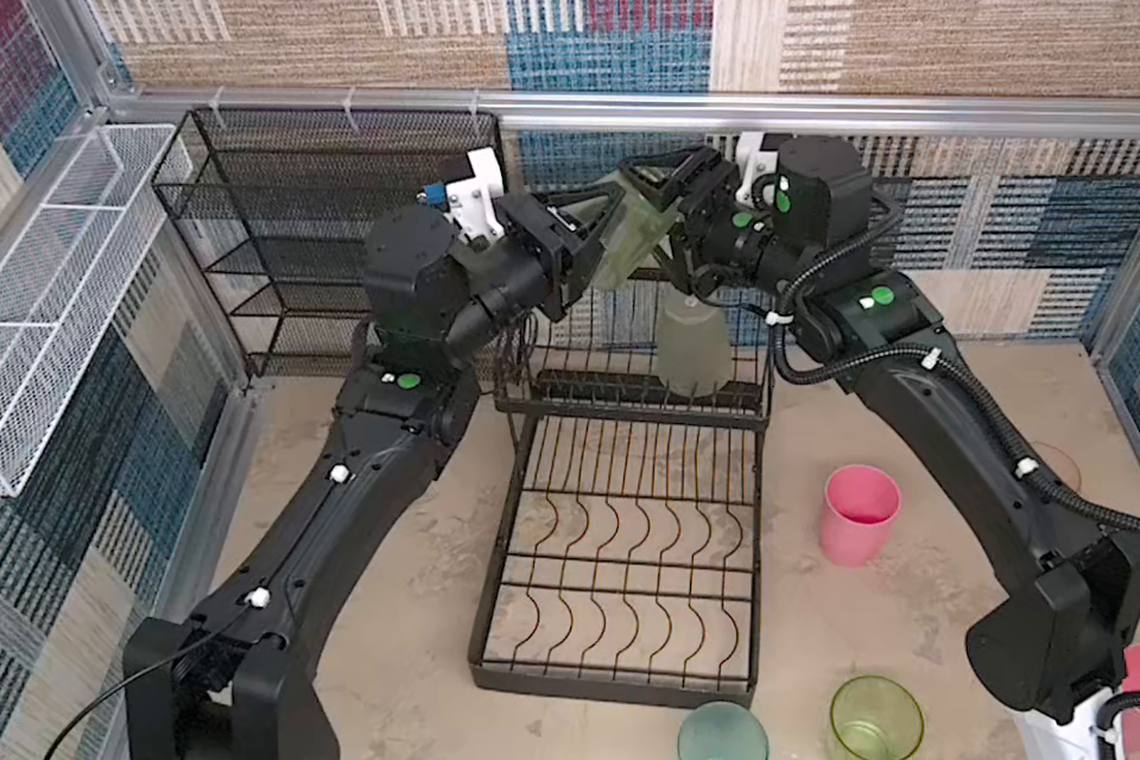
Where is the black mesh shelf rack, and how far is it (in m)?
(266, 213), 1.085 m
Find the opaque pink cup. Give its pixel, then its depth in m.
(857, 520), 0.934 m
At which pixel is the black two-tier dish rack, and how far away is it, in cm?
(625, 546), 101.5 cm
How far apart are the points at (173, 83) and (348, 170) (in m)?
0.19
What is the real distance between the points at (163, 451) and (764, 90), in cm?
81.8
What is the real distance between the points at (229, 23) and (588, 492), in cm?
61.3
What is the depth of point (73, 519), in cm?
90.5
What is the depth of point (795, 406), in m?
1.17
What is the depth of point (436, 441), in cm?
61.5
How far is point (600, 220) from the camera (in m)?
0.69
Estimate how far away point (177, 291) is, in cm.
112.3
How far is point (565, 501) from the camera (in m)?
1.06
